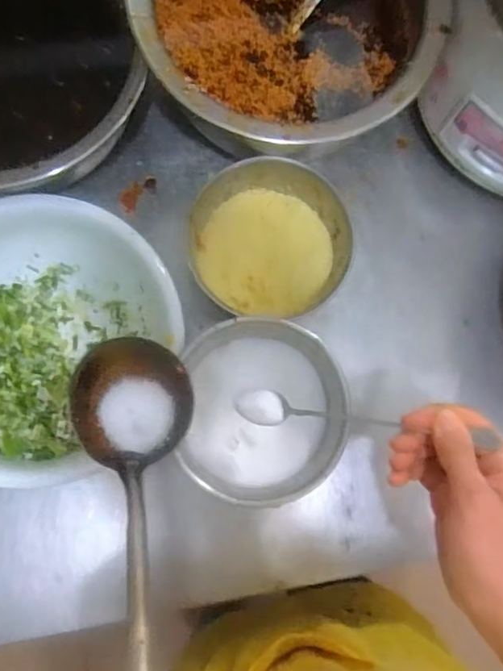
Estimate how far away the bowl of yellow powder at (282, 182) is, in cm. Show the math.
Edge pixels: (188, 235), (353, 236)
Actual size ≈ 15.6 cm
Apparent size = √((353 − 188)² + (236 − 235)²) = 165 px
Focal length ≈ 600 px
Depth = focal length × actual size / apparent size = 600 × 15.6 / 165 = 56.7 cm
